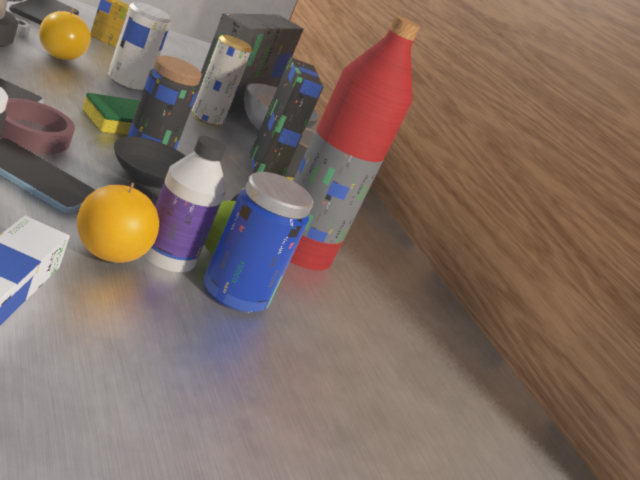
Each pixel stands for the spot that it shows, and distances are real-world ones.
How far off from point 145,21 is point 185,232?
20.15 inches

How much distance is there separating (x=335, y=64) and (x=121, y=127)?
548 mm

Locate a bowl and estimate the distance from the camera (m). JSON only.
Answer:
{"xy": [146, 159], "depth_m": 1.066}

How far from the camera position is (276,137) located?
1151 millimetres

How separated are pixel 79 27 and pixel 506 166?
0.668 meters

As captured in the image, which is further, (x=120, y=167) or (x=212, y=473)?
(x=120, y=167)

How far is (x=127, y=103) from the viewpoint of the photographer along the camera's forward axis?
45.50 inches

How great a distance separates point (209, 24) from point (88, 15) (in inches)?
98.46

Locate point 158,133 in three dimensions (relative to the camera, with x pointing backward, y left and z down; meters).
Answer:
(-1.073, 0.211, -0.139)

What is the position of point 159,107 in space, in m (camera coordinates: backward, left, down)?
(-1.057, 0.207, -0.171)

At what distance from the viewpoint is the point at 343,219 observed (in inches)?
38.70

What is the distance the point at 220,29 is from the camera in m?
1.306

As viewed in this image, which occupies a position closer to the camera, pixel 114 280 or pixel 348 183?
pixel 114 280

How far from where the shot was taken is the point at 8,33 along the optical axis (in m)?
1.205

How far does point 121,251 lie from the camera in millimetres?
805

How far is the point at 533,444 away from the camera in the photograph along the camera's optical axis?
34.28 inches

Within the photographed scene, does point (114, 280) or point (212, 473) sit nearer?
point (212, 473)

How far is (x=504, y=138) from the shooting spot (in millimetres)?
1087
